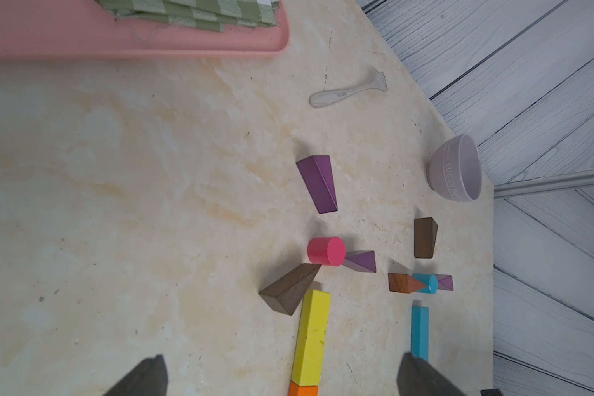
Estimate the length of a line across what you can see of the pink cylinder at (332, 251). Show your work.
Actual size ≈ 4.1 cm
Edge pixels: (307, 251), (346, 251)
Apparent size = 346 − 307 = 39 px
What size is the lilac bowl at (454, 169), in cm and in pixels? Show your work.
Actual size ≈ 10.1 cm
Edge pixels: (449, 140), (458, 201)
Apparent size = √((458 − 449)² + (201 − 140)²) = 62 px
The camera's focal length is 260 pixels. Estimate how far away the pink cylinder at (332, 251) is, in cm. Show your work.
Depth = focal length × actual size ÷ apparent size = 260 × 4.1 ÷ 39 = 27.3 cm
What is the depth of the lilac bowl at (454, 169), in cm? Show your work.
Depth = focal length × actual size ÷ apparent size = 260 × 10.1 ÷ 62 = 42.4 cm
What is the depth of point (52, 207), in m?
0.17
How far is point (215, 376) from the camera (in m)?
0.22
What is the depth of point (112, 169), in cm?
18.7
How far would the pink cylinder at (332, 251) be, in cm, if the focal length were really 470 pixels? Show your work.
Depth = focal length × actual size ÷ apparent size = 470 × 4.1 ÷ 39 = 49.4 cm
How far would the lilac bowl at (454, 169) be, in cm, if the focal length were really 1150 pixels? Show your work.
Depth = focal length × actual size ÷ apparent size = 1150 × 10.1 ÷ 62 = 187.3 cm
